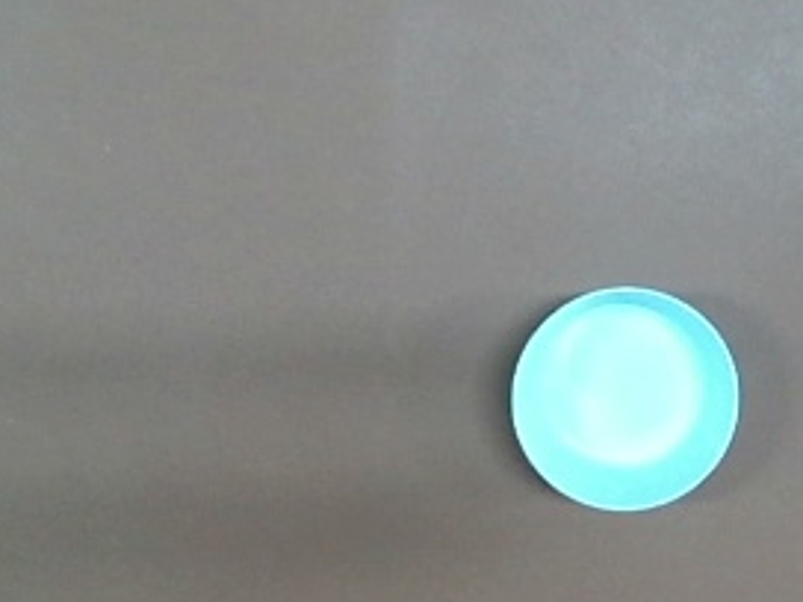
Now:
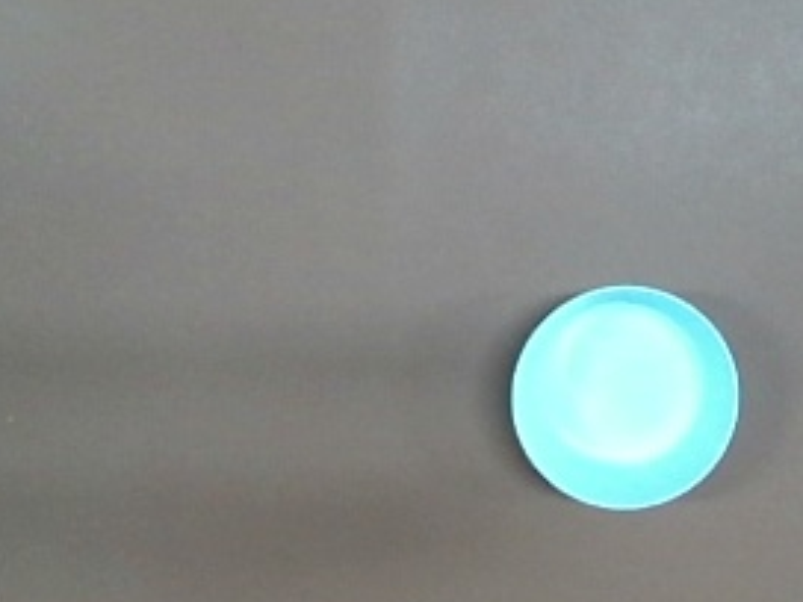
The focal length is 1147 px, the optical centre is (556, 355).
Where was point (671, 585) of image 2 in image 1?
[672, 587]
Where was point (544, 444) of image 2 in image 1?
[545, 446]
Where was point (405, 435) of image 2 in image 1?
[406, 436]
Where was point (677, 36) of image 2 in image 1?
[678, 39]
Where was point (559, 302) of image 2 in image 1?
[559, 304]
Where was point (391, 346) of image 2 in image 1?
[392, 348]
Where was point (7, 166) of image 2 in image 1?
[9, 168]
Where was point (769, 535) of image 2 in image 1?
[769, 536]
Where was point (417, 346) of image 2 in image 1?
[418, 348]
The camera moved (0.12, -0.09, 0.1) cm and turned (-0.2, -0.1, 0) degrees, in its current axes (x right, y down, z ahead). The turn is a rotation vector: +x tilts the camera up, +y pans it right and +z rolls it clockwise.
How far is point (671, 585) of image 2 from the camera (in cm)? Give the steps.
Match in image 1: (672, 587)
Lens distortion: small
Without the rotation = (672, 587) rotated by (0.2, 0.1, 0) degrees = (674, 583)
Disparity in x = 674 - 671 = 3 px, too small to triangulate
Depth by eye ≈ 65.6 cm
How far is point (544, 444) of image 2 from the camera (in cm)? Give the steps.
Match in image 1: (545, 446)
Lens distortion: small
Without the rotation = (545, 446) rotated by (0.2, 0.1, 0) degrees = (547, 442)
Disparity in x = 547 - 544 = 3 px, too small to triangulate
Depth by eye ≈ 61.5 cm
